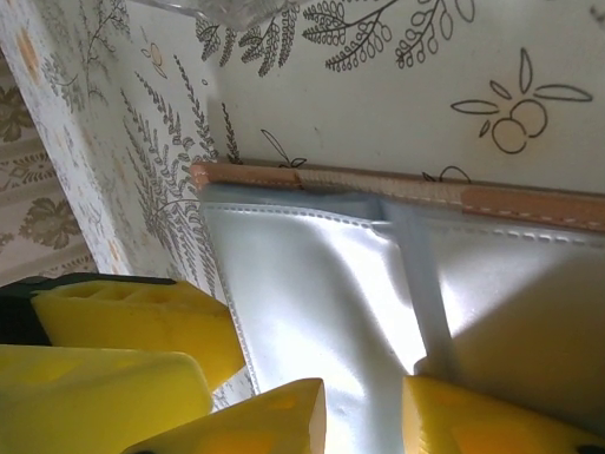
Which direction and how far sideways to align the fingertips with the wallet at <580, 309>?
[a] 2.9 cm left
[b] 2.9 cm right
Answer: b
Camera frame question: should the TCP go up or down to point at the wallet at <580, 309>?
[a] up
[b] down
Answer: a
